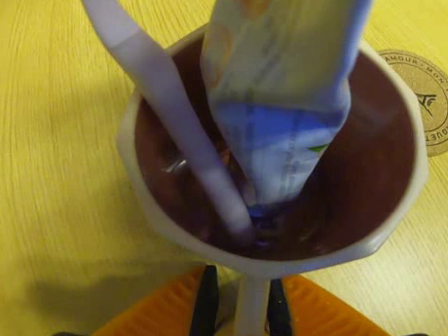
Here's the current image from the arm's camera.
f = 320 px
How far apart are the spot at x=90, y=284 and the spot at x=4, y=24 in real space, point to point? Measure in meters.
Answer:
~0.288 meters
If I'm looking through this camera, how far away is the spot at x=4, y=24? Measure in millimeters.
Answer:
~227 millimeters
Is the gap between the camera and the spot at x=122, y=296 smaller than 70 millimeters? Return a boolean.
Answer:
false
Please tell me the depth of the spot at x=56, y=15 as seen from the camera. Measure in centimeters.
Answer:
~22.4 centimeters
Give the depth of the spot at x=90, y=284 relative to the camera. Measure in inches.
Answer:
~5.9 inches
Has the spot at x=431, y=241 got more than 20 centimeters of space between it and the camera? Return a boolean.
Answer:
false
